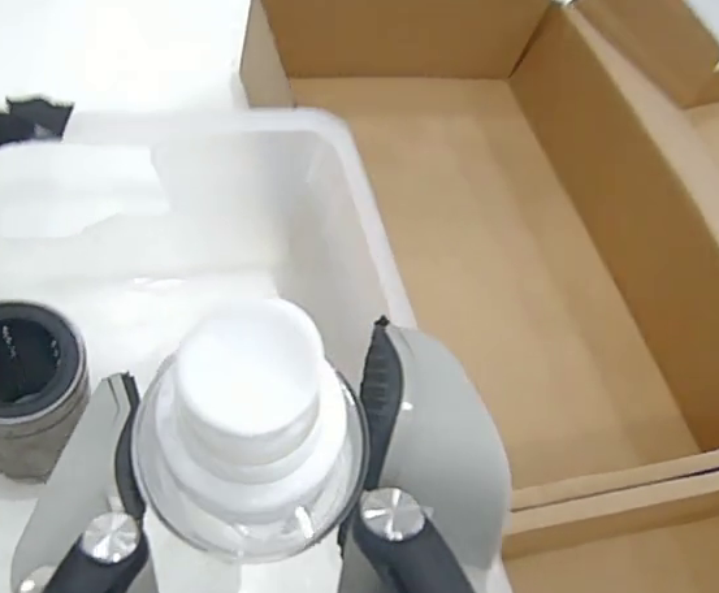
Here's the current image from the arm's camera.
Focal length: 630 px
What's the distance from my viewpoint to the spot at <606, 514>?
9.6 inches
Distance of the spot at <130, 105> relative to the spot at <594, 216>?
11.8 inches
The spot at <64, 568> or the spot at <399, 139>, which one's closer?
the spot at <64, 568>
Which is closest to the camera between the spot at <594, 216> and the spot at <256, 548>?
the spot at <256, 548>
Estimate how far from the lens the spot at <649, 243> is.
15.3 inches
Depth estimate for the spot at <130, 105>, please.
15.0 inches
